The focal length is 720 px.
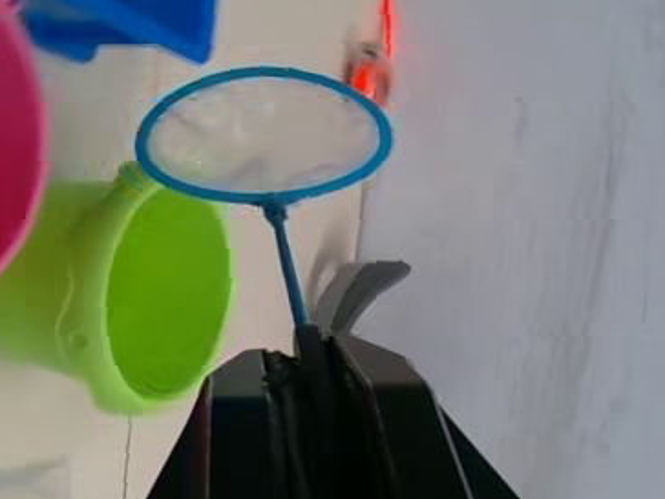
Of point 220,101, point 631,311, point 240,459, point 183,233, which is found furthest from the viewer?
point 631,311

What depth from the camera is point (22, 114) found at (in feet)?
0.733

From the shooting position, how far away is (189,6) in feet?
1.055

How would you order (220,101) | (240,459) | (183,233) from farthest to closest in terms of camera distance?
(183,233) > (220,101) > (240,459)

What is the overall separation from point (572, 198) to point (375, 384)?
0.691 m

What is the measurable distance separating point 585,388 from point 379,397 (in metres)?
0.705

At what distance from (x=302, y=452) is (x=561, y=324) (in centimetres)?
69.6

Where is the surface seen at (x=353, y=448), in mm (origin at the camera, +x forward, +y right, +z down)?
(70, 2, 20)

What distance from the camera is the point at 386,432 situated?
0.067 metres

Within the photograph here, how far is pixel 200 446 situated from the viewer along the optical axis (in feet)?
0.215

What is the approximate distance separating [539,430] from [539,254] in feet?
0.583

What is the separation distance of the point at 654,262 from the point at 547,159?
0.455 ft

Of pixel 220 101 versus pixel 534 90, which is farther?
pixel 534 90

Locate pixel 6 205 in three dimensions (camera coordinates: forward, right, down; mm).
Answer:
(223, -105, -14)

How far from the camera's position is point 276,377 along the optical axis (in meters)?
0.081

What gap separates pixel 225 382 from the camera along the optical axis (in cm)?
7.5

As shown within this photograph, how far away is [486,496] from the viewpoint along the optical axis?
0.212 feet

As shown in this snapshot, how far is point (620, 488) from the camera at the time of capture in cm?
70.9

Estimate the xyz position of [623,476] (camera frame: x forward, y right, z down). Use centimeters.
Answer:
(70.8, 28.2, 22.1)

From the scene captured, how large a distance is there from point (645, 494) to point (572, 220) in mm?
273

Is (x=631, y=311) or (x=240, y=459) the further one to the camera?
(x=631, y=311)

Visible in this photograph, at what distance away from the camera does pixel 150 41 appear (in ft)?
0.927

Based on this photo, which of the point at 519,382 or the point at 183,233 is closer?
the point at 183,233
